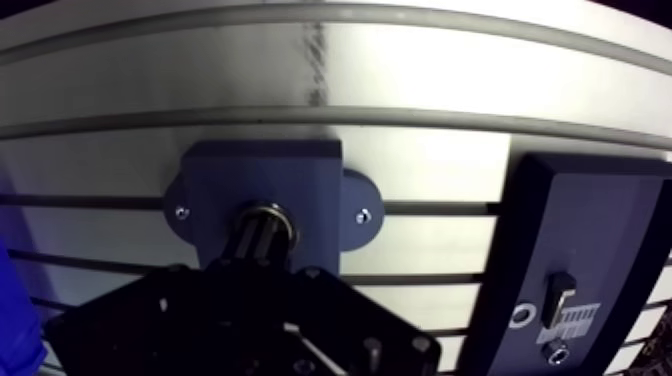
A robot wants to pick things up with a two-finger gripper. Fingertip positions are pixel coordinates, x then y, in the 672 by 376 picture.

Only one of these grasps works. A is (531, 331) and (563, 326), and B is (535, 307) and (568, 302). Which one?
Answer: B

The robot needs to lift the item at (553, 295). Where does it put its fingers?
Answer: [[531, 303], [573, 296]]

